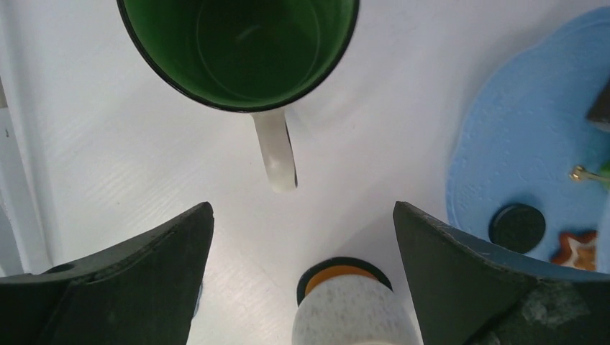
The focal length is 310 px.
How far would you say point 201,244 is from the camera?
0.130 m

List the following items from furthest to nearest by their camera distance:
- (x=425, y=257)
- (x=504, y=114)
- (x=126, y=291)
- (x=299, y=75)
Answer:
1. (x=504, y=114)
2. (x=299, y=75)
3. (x=425, y=257)
4. (x=126, y=291)

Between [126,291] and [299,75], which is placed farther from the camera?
[299,75]

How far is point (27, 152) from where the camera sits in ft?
0.784

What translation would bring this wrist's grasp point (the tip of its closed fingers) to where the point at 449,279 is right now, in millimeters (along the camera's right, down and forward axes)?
(44, 14, -57)

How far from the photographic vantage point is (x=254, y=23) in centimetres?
22.5

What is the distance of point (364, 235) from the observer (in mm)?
273

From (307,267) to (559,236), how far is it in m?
0.232

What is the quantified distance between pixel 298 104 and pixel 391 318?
6.76 inches

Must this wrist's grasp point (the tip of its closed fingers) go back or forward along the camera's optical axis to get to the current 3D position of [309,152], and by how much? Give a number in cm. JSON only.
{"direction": "forward", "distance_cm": 10.5}

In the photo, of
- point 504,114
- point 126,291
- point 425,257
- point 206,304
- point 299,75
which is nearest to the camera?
point 126,291

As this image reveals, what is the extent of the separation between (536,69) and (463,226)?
0.138 m

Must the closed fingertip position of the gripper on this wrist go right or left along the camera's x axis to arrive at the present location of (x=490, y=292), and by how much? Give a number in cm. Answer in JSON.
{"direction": "right", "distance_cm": 4.5}

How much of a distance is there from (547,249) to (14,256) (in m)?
0.466

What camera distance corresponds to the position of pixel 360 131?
0.254 meters

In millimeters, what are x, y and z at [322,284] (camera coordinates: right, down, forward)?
(13, 90, 251)

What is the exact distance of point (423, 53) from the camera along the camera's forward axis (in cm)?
24.4

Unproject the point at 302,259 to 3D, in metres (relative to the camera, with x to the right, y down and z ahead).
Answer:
(-0.004, 0.076, 0.274)

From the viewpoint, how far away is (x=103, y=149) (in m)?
0.243

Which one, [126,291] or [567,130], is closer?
[126,291]

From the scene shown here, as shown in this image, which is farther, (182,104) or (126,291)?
(182,104)

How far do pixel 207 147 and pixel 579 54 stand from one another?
305 millimetres

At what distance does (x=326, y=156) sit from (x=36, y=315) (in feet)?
0.709

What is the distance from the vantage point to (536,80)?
247 millimetres

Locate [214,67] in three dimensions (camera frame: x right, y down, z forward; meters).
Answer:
(-0.068, -0.078, 0.227)

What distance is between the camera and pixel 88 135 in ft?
0.786

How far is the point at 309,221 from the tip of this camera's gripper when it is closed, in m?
0.120
